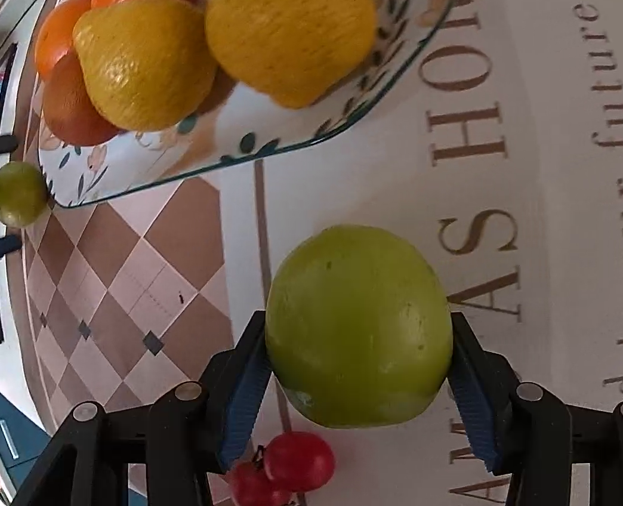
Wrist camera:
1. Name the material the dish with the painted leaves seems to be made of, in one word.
Ceramic
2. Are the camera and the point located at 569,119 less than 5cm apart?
No.
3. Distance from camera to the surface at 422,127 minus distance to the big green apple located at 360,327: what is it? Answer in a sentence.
The surface at 422,127 sits 4.4cm further back.
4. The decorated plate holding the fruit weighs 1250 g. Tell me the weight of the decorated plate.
The decorated plate weighs 1250 g.
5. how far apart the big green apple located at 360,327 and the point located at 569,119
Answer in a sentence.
I get 10.8cm.
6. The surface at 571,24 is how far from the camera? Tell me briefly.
Estimated at 9.8cm.
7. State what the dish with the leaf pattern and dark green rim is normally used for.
It is normally used for holding or serving food.
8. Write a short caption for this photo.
A black gripper holds a round green fruit above a lettered, diamond-patterned surface near a plate of fruit.
